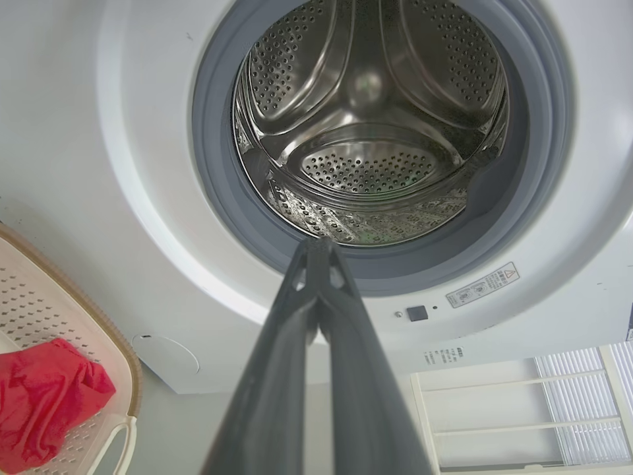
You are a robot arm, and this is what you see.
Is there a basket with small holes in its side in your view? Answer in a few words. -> Yes, on the left
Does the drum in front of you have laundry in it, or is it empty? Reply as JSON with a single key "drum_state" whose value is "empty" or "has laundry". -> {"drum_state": "empty"}
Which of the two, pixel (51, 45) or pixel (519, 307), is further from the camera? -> pixel (519, 307)
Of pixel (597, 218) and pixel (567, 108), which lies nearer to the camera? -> pixel (567, 108)
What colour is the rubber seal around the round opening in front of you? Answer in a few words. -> Grey
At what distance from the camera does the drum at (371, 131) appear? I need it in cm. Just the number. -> 67.9
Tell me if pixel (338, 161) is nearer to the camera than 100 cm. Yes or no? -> Yes
